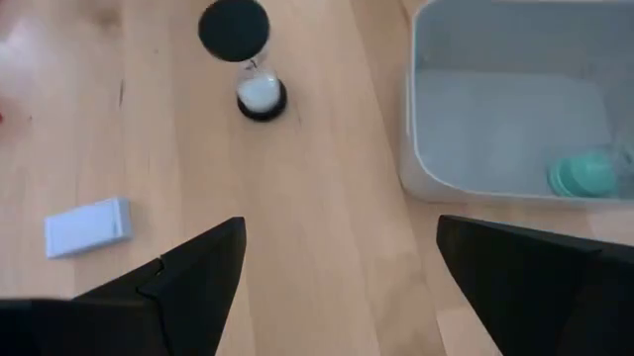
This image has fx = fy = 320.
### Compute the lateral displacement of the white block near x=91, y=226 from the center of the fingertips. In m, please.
left: 0.193 metres

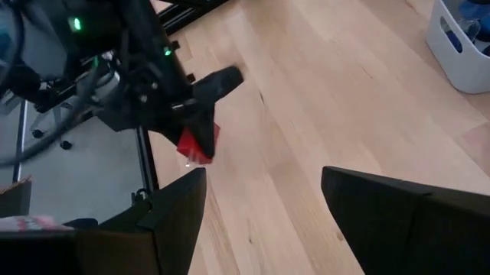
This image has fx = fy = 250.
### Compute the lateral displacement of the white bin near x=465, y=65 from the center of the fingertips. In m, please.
right: 0.257 metres

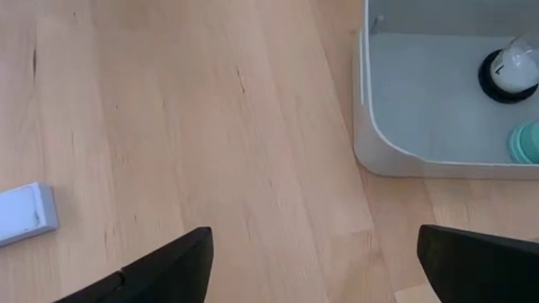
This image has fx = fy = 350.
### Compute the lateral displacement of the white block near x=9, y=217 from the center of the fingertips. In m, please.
left: 0.209 metres

